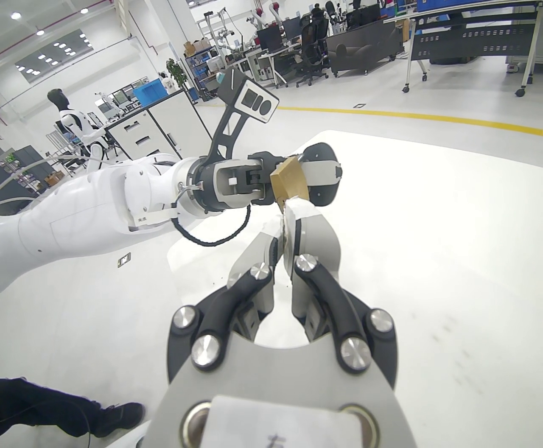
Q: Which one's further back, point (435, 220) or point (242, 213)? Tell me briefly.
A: That would be point (242, 213).
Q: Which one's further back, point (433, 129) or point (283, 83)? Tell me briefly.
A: That would be point (283, 83).
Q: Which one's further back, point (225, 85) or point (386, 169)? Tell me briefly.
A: That would be point (386, 169).
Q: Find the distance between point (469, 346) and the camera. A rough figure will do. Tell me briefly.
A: I'd say 191 mm.
